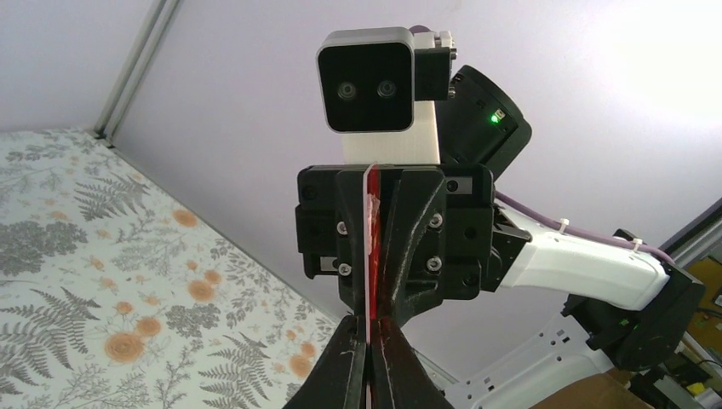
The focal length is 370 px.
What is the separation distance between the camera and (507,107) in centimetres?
23.2

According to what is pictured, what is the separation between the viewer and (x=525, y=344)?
0.439 meters

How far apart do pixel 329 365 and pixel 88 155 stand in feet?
2.516

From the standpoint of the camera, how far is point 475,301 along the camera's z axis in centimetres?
75.7

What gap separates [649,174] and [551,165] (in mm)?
161

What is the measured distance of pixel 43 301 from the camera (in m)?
0.416

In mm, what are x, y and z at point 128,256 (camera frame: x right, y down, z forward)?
(-342, 78, 535)

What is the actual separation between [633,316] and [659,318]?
0.85 inches

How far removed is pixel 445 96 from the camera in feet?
0.567

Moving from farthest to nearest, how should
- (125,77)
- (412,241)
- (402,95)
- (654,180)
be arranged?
(125,77), (654,180), (402,95), (412,241)

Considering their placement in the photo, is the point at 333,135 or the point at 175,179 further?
the point at 175,179

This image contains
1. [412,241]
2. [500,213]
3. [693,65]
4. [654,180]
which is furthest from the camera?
[654,180]

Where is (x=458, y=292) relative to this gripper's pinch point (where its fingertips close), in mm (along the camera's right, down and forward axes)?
(47, 11, 91)

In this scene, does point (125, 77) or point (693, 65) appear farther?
point (125, 77)

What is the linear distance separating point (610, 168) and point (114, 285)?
2.612 ft

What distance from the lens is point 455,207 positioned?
190 millimetres

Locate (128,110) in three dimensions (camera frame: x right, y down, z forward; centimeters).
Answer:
(-48.0, -19.1, 75.0)

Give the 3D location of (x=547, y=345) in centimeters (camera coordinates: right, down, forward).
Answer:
(21.3, 16.3, 41.9)

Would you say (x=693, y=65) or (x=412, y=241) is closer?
(x=412, y=241)

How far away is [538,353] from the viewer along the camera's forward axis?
1.387 ft

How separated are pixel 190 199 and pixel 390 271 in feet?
2.491

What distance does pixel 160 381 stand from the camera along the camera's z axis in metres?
0.427

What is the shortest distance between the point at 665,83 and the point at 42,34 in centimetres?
95.2

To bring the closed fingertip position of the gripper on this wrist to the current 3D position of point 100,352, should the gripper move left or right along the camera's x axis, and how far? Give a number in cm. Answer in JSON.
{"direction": "left", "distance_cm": 29.7}

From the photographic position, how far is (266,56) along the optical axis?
68.0cm

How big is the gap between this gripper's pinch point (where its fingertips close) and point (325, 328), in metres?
0.632

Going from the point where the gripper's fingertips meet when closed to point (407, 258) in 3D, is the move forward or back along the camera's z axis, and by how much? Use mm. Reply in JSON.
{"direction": "forward", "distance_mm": 33}
